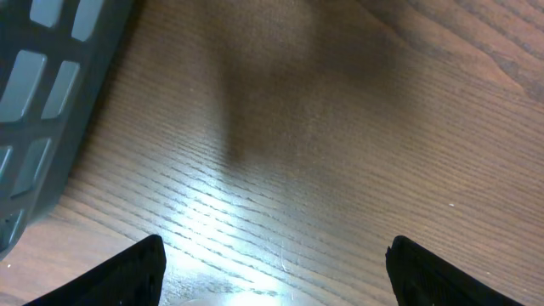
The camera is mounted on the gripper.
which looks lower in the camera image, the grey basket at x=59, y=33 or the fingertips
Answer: the fingertips
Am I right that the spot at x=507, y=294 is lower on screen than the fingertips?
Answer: yes
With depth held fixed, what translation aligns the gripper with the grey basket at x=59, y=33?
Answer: 3.4 in to the left, 2.6 in up
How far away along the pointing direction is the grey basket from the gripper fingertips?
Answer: 2.0 in
